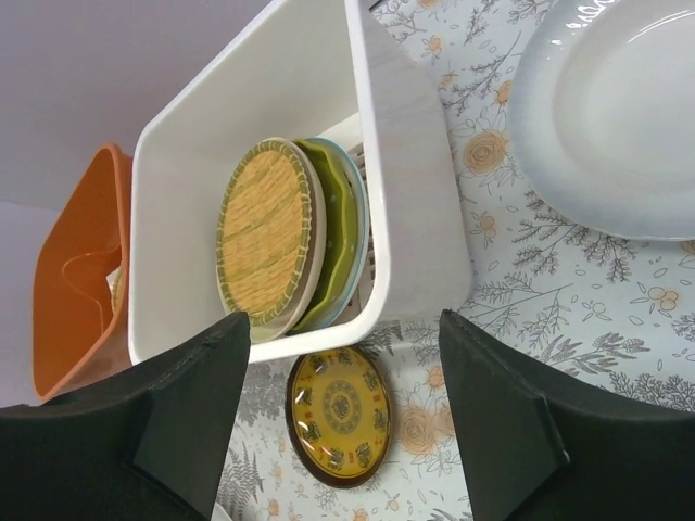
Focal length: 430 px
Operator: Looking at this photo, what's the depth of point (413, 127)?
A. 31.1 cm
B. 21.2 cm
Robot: A
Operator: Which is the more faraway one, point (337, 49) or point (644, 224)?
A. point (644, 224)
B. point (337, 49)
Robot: B
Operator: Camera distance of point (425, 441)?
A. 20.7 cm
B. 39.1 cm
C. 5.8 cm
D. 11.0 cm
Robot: B
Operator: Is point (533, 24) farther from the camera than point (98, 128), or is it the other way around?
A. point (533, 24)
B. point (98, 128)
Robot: B
